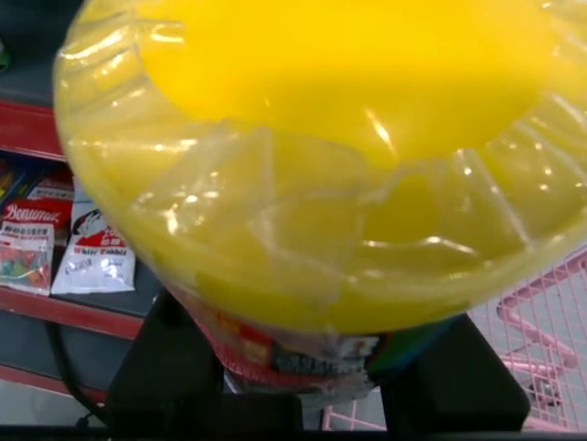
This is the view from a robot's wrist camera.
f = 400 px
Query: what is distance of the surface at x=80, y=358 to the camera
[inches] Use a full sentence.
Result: The range from the camera to the surface at x=80, y=358 is 37.9 inches.
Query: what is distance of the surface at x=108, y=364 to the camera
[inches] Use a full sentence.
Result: The range from the camera to the surface at x=108, y=364 is 37.9 inches.
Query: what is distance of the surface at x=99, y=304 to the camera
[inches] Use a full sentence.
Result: The range from the camera to the surface at x=99, y=304 is 25.0 inches.
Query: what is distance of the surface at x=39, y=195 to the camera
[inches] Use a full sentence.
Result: The range from the camera to the surface at x=39, y=195 is 28.0 inches.
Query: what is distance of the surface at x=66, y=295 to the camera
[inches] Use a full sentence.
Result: The range from the camera to the surface at x=66, y=295 is 25.0 inches.
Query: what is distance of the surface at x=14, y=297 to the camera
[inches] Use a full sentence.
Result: The range from the camera to the surface at x=14, y=297 is 25.0 inches.
